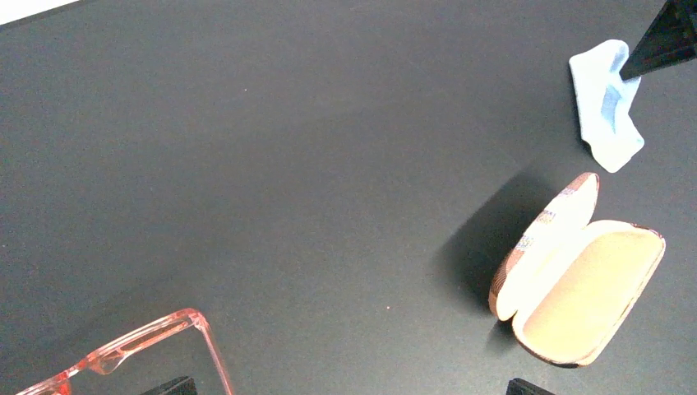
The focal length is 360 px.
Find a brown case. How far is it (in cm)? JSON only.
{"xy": [574, 273], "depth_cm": 30.9}
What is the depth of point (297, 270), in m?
0.280
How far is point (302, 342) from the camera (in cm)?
26.2
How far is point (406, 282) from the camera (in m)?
0.293
